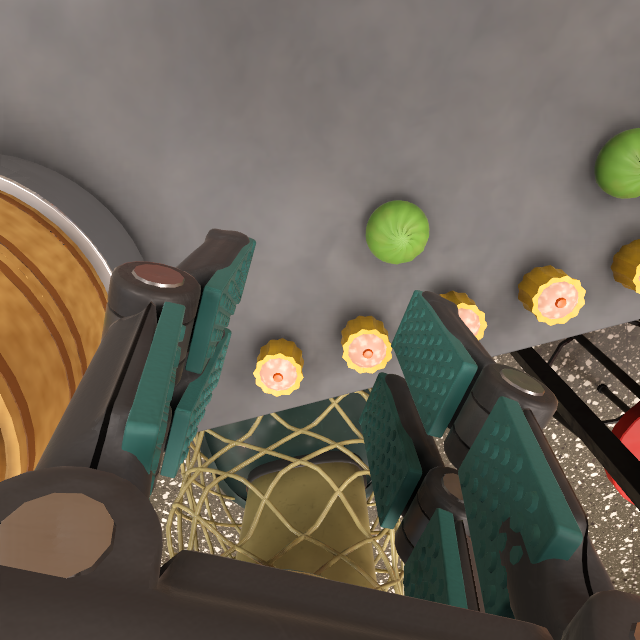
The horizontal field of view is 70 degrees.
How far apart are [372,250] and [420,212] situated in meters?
0.039

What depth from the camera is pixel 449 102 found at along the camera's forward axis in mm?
278

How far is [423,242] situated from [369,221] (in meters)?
0.037

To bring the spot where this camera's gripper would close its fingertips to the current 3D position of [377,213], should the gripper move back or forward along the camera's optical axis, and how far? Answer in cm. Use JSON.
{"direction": "forward", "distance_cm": 16.2}

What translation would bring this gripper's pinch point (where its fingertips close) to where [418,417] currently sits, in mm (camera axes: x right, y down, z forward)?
(31, 16, 2)

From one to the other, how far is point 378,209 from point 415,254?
38 mm

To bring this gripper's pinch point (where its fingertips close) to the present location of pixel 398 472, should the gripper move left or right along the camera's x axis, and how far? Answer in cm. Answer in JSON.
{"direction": "right", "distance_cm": 2.2}

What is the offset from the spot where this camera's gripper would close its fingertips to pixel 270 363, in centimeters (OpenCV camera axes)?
(-3.2, 1.8, 18.9)

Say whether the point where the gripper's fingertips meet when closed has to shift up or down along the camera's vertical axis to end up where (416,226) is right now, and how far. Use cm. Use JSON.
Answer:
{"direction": "up", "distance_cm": 7.1}

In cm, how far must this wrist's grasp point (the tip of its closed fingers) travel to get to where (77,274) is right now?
18.2

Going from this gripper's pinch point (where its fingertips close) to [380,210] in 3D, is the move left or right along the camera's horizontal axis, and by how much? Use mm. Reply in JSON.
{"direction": "right", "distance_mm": 41}

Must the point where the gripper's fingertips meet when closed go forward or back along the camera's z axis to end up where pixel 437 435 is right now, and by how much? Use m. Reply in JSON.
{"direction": "back", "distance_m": 0.025}

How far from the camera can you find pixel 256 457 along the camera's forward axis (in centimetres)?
81.4

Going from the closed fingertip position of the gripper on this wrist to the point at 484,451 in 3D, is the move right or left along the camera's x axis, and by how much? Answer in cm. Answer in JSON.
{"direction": "right", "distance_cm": 3.3}

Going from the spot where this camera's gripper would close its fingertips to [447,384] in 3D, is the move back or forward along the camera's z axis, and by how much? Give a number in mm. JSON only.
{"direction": "back", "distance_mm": 28}

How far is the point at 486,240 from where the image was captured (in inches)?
12.29

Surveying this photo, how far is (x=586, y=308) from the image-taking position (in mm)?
333

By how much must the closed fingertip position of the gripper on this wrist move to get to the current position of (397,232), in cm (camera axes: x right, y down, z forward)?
(5.0, -6.6, 15.4)

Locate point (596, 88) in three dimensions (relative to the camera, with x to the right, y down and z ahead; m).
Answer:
(0.167, -0.140, 0.275)

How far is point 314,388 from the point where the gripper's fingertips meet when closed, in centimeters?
23.5
